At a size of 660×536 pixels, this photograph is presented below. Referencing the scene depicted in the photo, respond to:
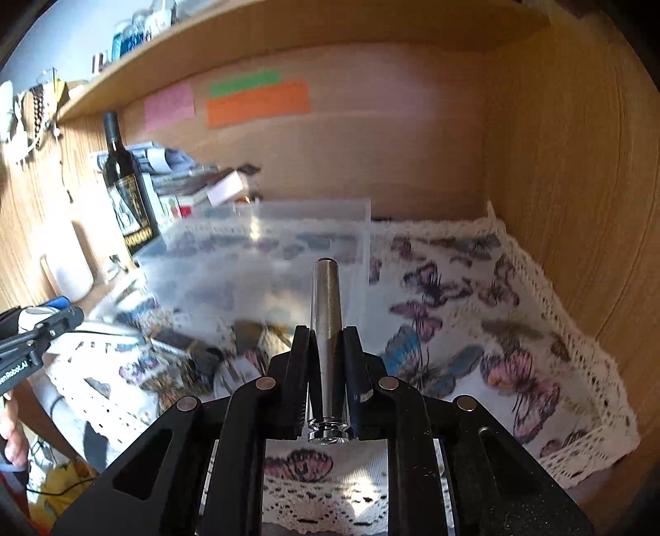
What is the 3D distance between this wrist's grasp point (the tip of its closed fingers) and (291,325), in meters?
0.114

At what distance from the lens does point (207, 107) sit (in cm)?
38.4

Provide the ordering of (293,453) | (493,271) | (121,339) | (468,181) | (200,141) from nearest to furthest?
1. (293,453)
2. (121,339)
3. (493,271)
4. (468,181)
5. (200,141)

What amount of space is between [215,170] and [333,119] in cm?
24.2

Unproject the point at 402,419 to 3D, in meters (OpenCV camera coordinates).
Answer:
(0.022, 0.041, 0.061)

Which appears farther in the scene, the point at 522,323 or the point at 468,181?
the point at 468,181

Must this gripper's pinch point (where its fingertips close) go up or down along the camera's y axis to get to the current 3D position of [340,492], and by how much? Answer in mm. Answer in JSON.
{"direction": "down", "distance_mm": 86}

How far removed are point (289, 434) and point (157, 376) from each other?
19.4 centimetres

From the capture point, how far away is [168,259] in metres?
0.221

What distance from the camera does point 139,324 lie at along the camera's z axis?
24.6cm

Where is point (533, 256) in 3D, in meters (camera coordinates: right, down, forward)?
(0.258, -0.021, 0.235)

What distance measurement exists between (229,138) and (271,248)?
25.1 cm

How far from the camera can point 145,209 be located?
35.2cm

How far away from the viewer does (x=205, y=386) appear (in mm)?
168

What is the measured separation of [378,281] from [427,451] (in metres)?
0.246

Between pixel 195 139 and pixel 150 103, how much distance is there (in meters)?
0.169

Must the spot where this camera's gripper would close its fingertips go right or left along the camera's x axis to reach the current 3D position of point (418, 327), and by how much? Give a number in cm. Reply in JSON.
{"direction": "right", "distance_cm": 8.8}

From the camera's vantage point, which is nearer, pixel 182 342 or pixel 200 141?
pixel 182 342

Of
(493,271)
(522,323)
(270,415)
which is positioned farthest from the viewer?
(493,271)

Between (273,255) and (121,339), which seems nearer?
(121,339)

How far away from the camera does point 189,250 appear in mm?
378

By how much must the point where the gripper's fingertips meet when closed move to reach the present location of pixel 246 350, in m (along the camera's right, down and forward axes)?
(-0.071, 0.033, 0.087)

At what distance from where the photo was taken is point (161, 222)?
39.1 centimetres

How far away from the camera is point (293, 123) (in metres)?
0.393

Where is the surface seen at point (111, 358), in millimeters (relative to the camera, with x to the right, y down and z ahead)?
(-235, 94, 198)

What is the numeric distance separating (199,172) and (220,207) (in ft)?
0.319

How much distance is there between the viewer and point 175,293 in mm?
254
